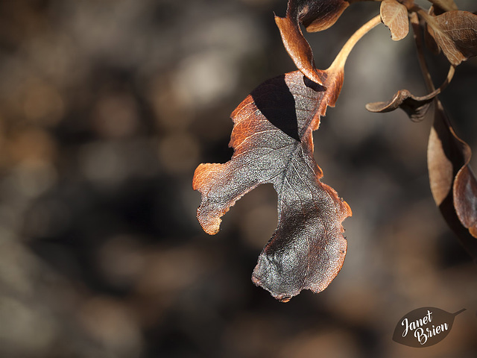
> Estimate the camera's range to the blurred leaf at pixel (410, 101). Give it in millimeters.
127 mm
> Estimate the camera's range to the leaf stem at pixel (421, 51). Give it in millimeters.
137 mm
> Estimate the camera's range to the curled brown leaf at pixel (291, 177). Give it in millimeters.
121 mm
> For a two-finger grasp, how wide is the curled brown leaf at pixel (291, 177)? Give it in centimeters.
3.6 cm
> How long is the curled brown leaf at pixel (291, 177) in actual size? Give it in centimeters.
5.1 cm
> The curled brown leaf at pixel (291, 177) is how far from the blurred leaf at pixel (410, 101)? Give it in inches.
1.4 in
